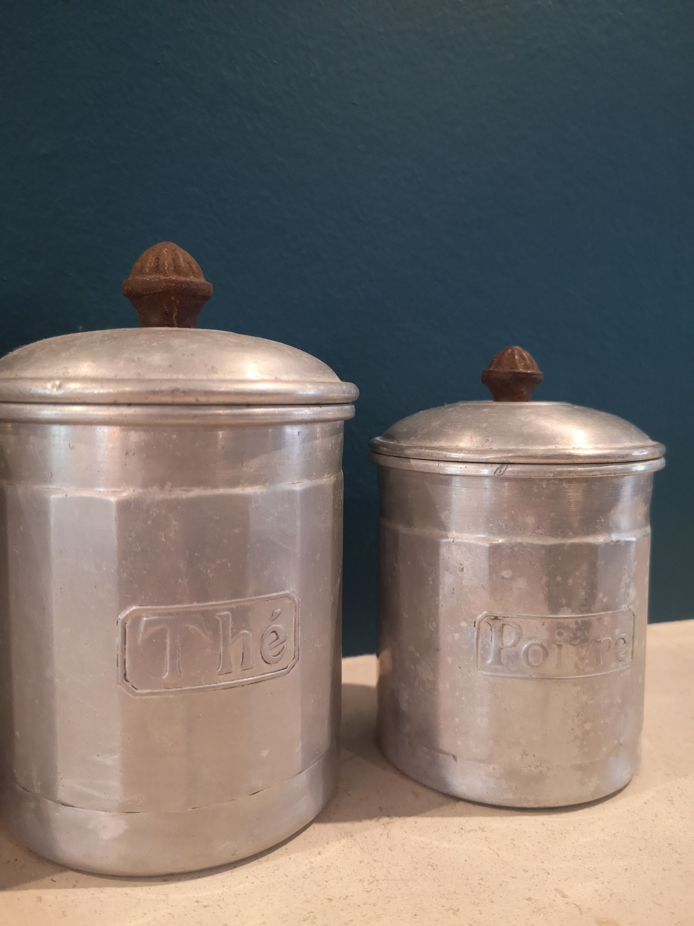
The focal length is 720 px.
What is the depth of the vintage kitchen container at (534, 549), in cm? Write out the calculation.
Edges: (522, 348), (484, 803)
Physical size ≈ 14.4 cm
Size in pixels = √((522 − 484)² + (803 − 348)²) = 457 px
Distance from the camera = focal length × physical size ÷ size in pixels = 720 × 14.4 ÷ 457 = 22.7 cm
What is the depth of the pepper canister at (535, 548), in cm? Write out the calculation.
Edges: (515, 348), (515, 806)
Physical size ≈ 14.4 cm
Size in pixels = 806 − 348 = 458 px
Distance from the camera = focal length × physical size ÷ size in pixels = 720 × 14.4 ÷ 458 = 22.6 cm
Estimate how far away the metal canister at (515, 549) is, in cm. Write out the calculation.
Edges: (515, 345), (515, 807)
Physical size ≈ 14.5 cm
Size in pixels = 807 − 345 = 462 px
Distance from the camera = focal length × physical size ÷ size in pixels = 720 × 14.5 ÷ 462 = 22.6 cm
